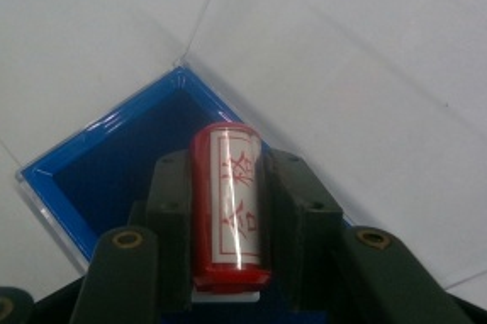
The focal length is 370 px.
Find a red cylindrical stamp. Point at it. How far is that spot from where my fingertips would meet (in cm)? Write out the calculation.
Where the fingertips would meet: at (223, 182), depth ≈ 11.2 cm
Red cylindrical stamp: at (231, 270), depth ≈ 8.4 cm
Forward = object depth − fingertip depth = 8.4 − 11.2 = -2.8 cm
Right of the fingertips ≈ 0.0 cm
Down from the fingertips ≈ 1.9 cm
Straight-line distance = √(forward² + right² + down²) = √((-2.8)² + 0.0² + 1.9²) = 3.4 cm
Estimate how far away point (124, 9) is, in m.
0.199
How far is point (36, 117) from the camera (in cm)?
16.8
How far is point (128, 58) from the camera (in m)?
0.186
